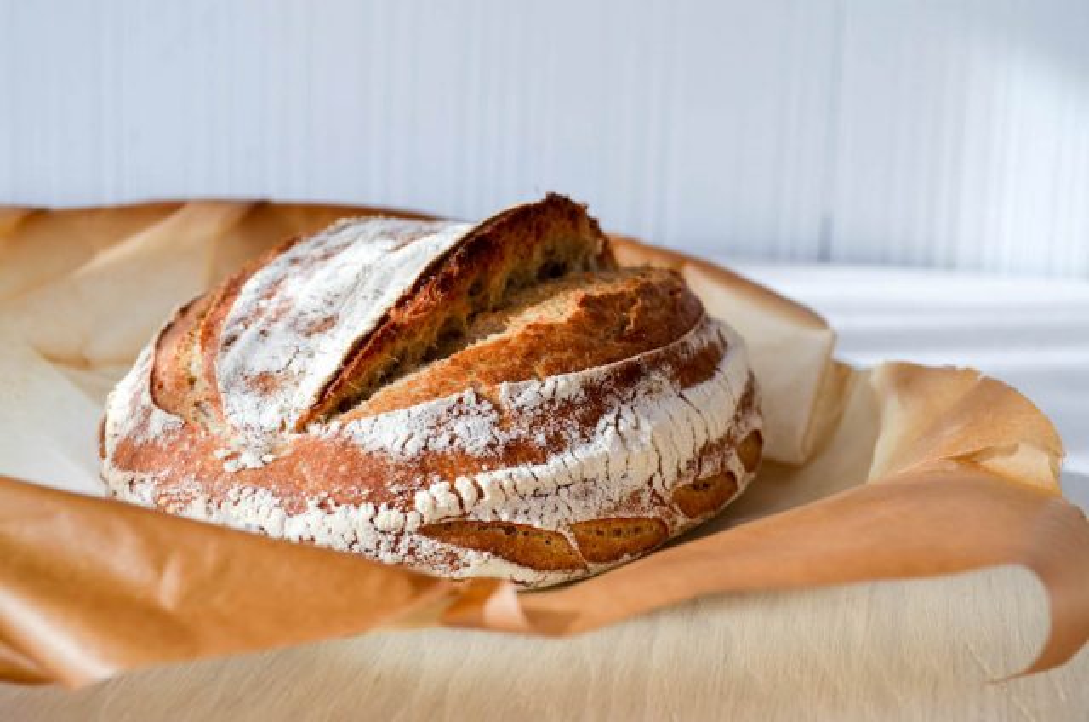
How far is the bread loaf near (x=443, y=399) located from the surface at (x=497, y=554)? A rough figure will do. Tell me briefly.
About 6 cm.
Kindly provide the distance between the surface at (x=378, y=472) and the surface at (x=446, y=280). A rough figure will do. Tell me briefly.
My estimate is 8 cm.
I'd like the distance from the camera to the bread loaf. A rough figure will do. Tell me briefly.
Maybe 68 cm.
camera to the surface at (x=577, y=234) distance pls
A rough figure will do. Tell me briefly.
That's 79 cm.
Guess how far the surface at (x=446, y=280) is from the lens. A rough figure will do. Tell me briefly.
71 cm, roughly.
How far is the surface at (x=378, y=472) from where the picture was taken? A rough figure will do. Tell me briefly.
The depth is 67 cm.
